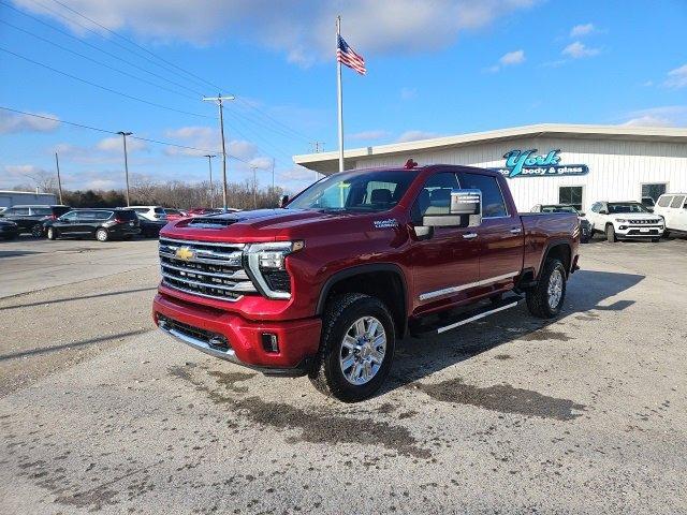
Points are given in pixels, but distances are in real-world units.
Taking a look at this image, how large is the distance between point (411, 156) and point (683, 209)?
1285 cm

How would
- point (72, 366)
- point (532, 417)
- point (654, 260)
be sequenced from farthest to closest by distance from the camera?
point (654, 260) > point (72, 366) > point (532, 417)

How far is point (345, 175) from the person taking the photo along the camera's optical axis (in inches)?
209

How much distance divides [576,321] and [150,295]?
689 centimetres

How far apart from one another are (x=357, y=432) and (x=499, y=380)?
1.61 m

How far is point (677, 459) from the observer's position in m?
3.02

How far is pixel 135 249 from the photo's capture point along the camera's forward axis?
19500 millimetres

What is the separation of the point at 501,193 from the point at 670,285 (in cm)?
563

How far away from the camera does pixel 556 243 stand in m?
6.59

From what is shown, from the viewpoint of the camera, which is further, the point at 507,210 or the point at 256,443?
the point at 507,210

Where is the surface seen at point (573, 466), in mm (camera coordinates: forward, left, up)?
(2979, -1409, -1278)

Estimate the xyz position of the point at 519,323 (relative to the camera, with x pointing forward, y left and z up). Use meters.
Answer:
(6.43, -2.32, -0.87)

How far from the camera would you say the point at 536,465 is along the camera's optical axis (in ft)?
9.84

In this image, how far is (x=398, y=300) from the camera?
423 centimetres

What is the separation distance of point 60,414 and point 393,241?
2.98 meters

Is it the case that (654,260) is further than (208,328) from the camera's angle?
Yes

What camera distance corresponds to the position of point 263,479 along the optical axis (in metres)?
2.90

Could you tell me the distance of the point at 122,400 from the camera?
13.4ft

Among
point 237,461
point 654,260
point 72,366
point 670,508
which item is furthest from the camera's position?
point 654,260

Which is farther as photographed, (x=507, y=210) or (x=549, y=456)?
(x=507, y=210)

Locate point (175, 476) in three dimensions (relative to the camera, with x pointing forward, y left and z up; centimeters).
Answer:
(294, 101, -133)

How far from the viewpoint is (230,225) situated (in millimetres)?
3697

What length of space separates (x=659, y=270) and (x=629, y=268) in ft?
2.12
